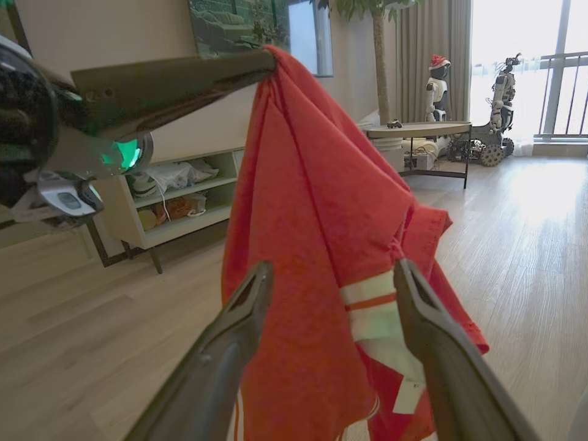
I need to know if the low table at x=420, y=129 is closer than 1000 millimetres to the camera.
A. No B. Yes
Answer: A.
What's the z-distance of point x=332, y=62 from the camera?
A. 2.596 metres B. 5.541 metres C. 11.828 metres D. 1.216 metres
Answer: A.
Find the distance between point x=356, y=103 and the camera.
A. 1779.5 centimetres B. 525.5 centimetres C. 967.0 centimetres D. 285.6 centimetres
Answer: D.
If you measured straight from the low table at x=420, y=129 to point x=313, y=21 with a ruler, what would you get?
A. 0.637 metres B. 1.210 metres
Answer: B.
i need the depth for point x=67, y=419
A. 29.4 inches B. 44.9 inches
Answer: A.
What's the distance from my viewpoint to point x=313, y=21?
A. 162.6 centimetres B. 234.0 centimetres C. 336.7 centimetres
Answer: B.
